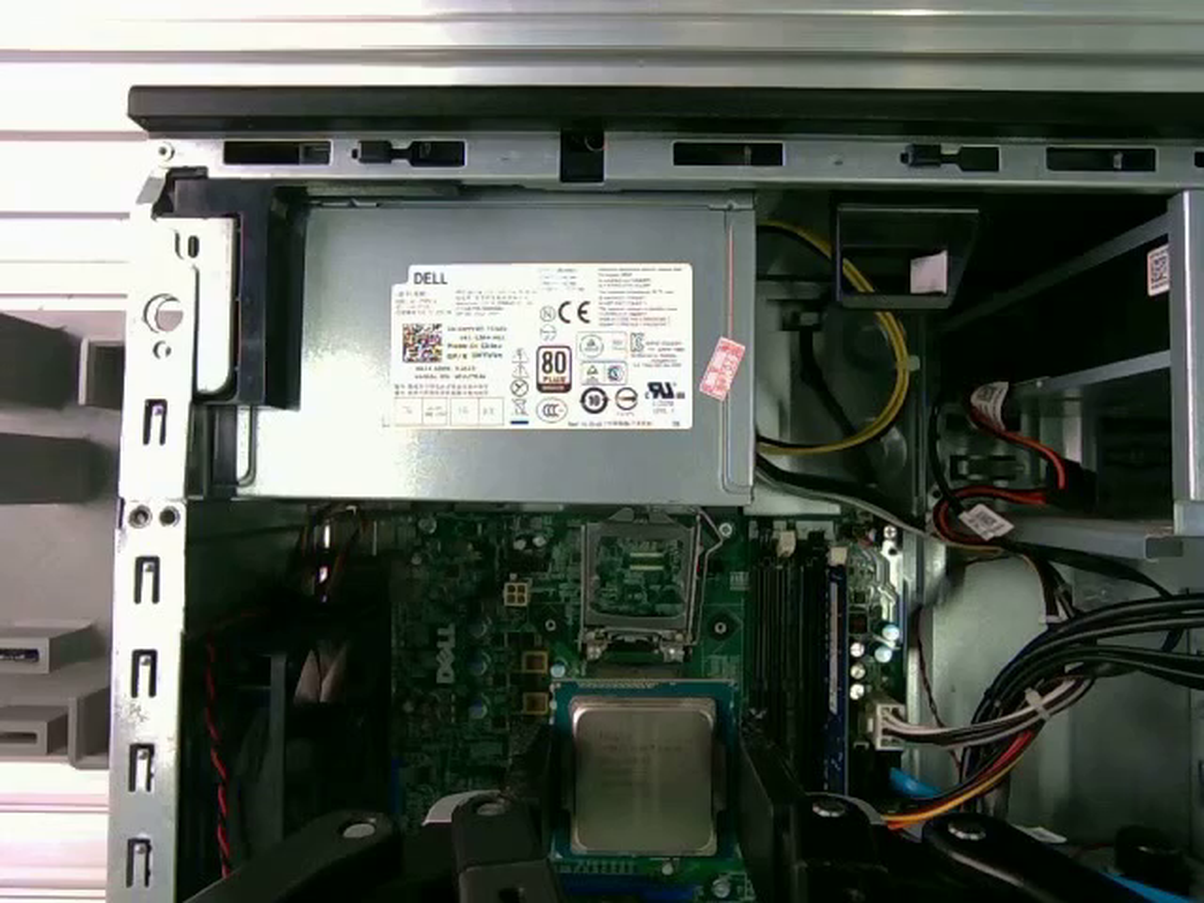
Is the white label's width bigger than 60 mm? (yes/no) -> No
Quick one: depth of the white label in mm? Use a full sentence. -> The distance from the camera to the white label is 191 mm.
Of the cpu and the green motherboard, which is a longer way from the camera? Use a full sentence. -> Between the cpu and the green motherboard, the one lying at greater depth is the green motherboard.
